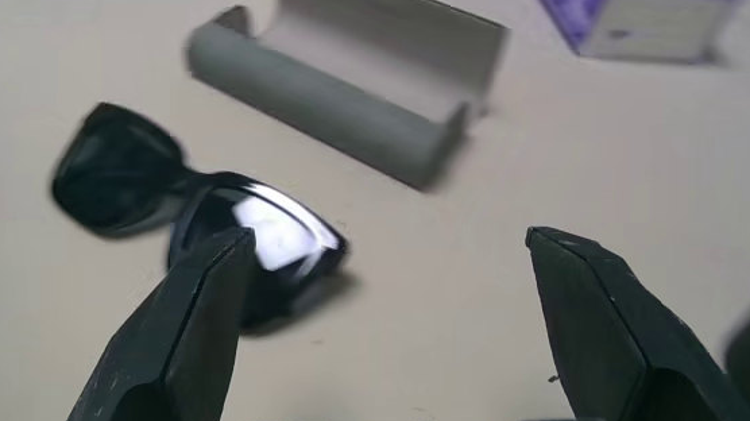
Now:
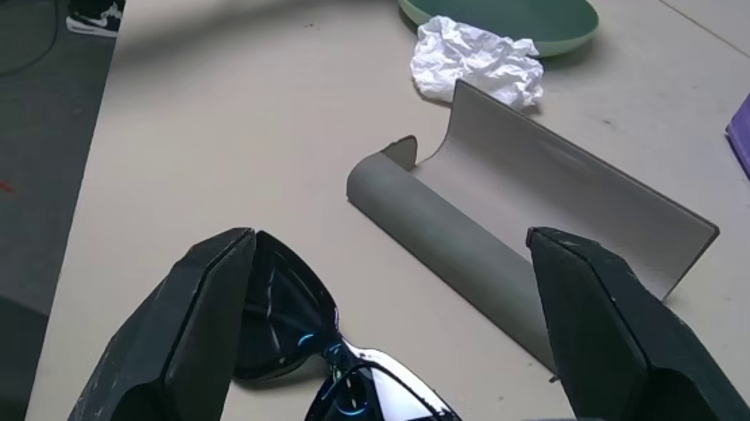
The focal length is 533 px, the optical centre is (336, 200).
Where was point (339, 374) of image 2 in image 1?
[195, 204]
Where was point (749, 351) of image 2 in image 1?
[552, 137]
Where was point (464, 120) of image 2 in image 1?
out of view
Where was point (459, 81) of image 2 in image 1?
out of view
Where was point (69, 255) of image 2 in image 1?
out of view
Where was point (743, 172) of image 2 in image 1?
[545, 8]
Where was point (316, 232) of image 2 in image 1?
[161, 105]
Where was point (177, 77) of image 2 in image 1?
out of view
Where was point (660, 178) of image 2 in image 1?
hidden
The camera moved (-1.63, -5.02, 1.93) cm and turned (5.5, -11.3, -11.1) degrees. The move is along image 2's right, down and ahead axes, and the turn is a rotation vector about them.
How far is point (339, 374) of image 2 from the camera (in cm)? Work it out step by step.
In image 1: (195, 204)
Lens distortion: small
Without the rotation = (195, 204) rotated by (-5.5, 11.3, 11.1) degrees = (299, 238)
Parallax in y = 238 - 374 = -136 px
Pixels from centre = 238 - 200 = 38 px
Depth = (focal length * move down - pixels from centre * move ahead) / parallax = (533 * (-5.02) - 38 * 1.93) / (-136) = (-2675.66 - 73.34) / (-136) = -2749 / (-136) = 20.2 cm
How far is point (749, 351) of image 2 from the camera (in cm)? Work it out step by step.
In image 1: (552, 137)
Lens distortion: small
Without the rotation = (552, 137) rotated by (-5.5, 11.3, 11.1) degrees = (690, 242)
Parallax in y = 242 - 351 = -109 px
Pixels from centre = 242 - 200 = 42 px
Depth = (focal length * move down - pixels from centre * move ahead) / parallax = (533 * (-5.02) - 42 * 1.93) / (-109) = (-2675.66 - 81.06) / (-109) = -2756.72 / (-109) = 25.3 cm
